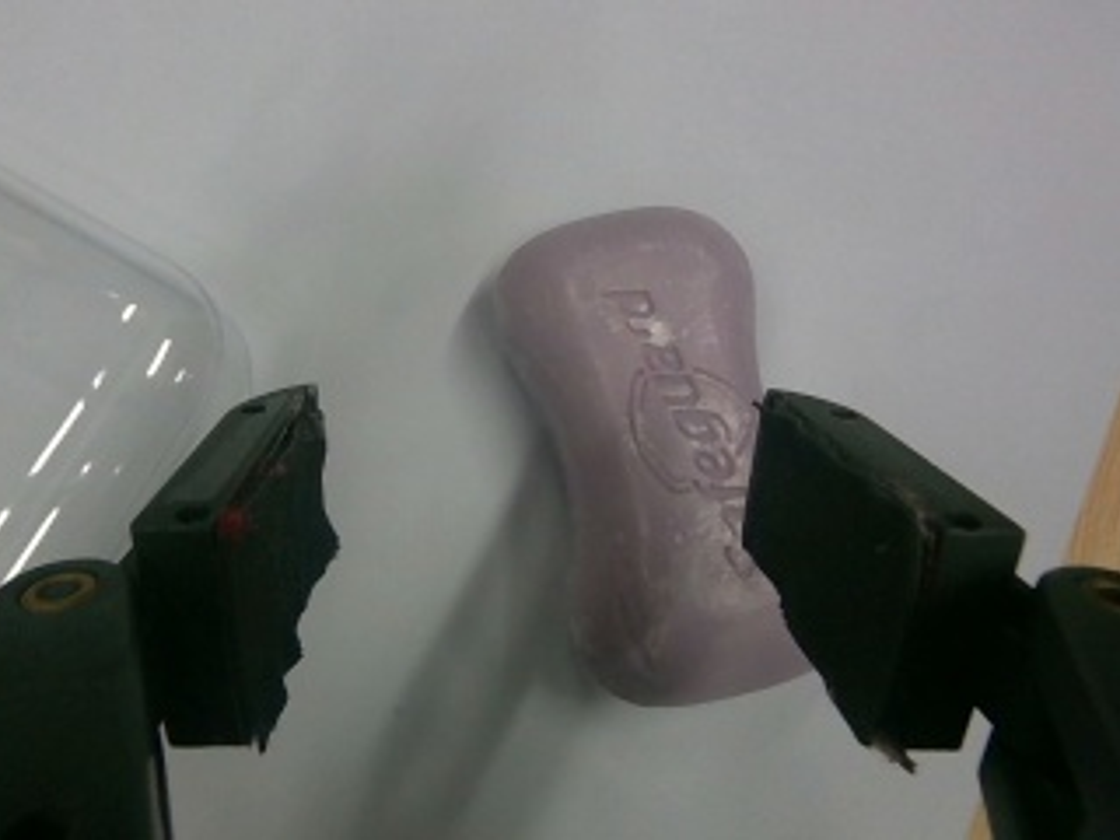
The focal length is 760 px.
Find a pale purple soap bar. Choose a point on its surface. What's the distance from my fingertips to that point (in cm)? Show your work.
Where the fingertips would meet: pixel (534, 471), depth ≈ 11.4 cm
Pale purple soap bar: pixel (621, 295), depth ≈ 13.6 cm
Ahead = object depth - fingertip depth = 13.6 - 11.4 = 2.2 cm
Right of the fingertips ≈ 1.8 cm
Down from the fingertips ≈ -3.0 cm
Total distance = √(ahead² + right² + down²) = √(2.2² + 1.8² + (-3.0)²) = 4.1 cm
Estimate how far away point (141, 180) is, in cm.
17.6
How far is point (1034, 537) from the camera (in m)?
0.16
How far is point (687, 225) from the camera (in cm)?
14.3
